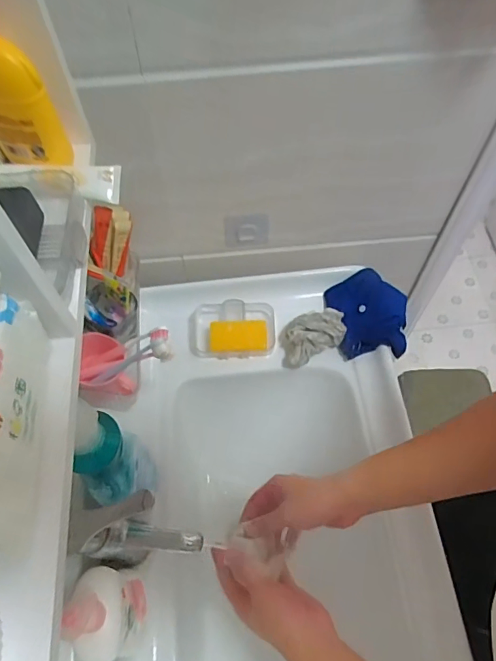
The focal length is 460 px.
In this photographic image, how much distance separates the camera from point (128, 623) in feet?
1.577

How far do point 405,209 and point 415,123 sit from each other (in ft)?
0.502

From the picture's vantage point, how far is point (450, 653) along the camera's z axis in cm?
50.7

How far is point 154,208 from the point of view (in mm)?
671

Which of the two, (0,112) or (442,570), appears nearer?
(0,112)

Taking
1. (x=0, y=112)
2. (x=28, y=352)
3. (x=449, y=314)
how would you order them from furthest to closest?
(x=449, y=314) > (x=0, y=112) > (x=28, y=352)

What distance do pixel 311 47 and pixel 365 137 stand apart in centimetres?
13.8

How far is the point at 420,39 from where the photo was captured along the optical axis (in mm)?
499

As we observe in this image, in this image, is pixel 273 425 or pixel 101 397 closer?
pixel 101 397

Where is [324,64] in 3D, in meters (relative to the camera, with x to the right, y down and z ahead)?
(0.082, -0.283, 0.524)

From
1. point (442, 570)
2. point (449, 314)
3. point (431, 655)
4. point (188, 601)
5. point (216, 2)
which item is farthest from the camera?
point (449, 314)

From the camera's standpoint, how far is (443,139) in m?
0.620

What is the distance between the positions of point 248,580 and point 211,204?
491 millimetres

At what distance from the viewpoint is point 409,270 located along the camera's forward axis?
2.748 ft

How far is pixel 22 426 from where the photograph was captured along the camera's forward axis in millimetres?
286

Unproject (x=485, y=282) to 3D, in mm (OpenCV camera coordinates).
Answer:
(843, -165, 1680)

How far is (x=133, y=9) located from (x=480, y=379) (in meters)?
1.235

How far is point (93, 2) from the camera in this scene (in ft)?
1.489

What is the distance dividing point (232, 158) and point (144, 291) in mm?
268

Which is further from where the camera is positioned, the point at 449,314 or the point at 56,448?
the point at 449,314

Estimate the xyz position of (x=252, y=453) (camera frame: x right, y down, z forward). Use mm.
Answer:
(8, 212, 777)

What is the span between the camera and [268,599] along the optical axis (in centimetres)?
46.9

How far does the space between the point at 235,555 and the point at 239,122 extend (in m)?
0.506
